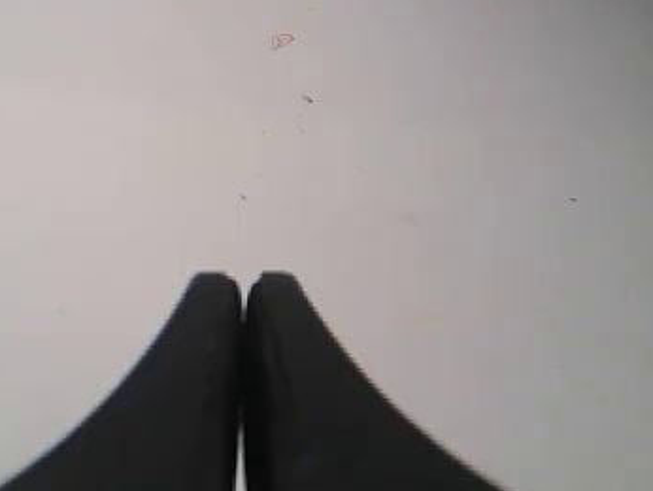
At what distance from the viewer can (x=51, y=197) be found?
1.365 feet

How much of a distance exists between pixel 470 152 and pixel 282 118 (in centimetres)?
10.2

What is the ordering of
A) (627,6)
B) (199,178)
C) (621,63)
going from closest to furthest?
(199,178) → (621,63) → (627,6)

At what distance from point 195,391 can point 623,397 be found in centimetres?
32.9

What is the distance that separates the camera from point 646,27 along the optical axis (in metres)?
0.664

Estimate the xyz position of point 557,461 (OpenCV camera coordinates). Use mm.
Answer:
(81, 76, 357)

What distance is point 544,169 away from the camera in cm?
50.3

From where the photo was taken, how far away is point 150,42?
53.7 cm

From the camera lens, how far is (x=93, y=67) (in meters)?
0.506

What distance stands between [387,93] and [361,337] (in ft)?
0.643

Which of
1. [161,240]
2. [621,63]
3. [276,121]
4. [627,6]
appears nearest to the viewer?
[161,240]

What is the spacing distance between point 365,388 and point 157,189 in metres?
0.354

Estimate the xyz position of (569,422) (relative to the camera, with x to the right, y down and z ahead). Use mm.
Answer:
(89, 64, 372)

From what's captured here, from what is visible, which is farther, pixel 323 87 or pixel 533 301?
pixel 323 87

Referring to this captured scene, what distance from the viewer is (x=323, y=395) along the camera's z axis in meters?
0.088

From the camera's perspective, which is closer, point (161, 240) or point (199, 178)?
point (161, 240)

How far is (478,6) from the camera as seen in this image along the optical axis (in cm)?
64.9

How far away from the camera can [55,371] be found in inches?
13.51

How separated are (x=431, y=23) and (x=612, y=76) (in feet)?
0.383

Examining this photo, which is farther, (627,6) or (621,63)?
(627,6)

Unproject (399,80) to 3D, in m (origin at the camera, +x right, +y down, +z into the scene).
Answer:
(0.043, -0.098, 0.551)

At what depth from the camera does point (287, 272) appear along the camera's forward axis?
1.330ft

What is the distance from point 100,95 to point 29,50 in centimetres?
6.1
